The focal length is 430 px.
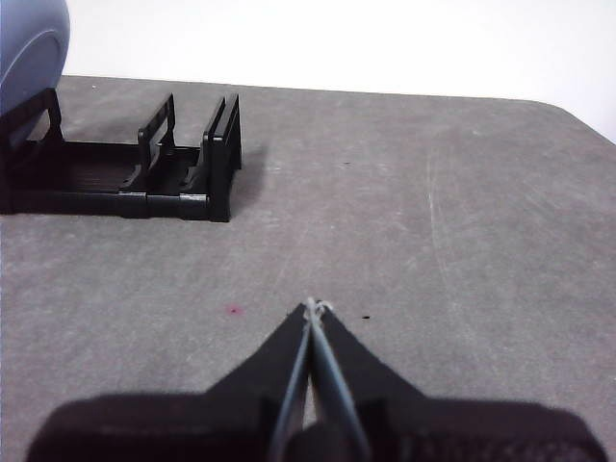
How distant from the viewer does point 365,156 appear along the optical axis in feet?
1.707

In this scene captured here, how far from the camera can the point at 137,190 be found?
0.373 m

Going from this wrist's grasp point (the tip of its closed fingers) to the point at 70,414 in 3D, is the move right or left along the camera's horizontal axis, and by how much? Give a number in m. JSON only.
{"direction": "left", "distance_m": 0.030}

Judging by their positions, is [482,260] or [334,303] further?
[482,260]

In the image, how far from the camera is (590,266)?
1.178 ft

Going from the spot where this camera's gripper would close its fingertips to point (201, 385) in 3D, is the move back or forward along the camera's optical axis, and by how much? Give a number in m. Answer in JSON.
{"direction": "forward", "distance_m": 0.109}

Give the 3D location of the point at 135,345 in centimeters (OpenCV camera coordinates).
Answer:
(-10.9, 7.0, 26.3)

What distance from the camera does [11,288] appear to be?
29.6 centimetres

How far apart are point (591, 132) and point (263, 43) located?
0.516 meters

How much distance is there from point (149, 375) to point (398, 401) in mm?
223

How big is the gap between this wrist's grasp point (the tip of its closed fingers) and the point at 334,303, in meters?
0.173

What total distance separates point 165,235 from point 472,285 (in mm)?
248

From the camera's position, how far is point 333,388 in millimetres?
91

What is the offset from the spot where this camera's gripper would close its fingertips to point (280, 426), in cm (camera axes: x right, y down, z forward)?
(-0.6, 0.9, -5.7)

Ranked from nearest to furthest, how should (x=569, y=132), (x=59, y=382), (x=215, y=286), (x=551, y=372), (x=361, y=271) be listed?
(x=59, y=382) < (x=551, y=372) < (x=215, y=286) < (x=361, y=271) < (x=569, y=132)

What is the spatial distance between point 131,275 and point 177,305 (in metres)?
0.049

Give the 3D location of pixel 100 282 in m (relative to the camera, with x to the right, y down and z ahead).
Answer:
(-0.152, 0.037, 0.307)

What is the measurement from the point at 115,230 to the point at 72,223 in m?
0.038

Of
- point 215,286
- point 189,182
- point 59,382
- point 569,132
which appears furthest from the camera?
point 569,132

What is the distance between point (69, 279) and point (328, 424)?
0.276m

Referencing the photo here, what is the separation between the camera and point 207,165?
36.1 centimetres

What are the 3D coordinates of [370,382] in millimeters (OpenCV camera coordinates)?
(11, 30, 84)

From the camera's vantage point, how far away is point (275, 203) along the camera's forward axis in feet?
1.364

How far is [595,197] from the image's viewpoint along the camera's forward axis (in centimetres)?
46.2

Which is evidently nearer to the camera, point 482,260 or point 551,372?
point 551,372

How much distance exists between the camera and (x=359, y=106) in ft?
2.213

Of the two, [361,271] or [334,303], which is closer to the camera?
[334,303]
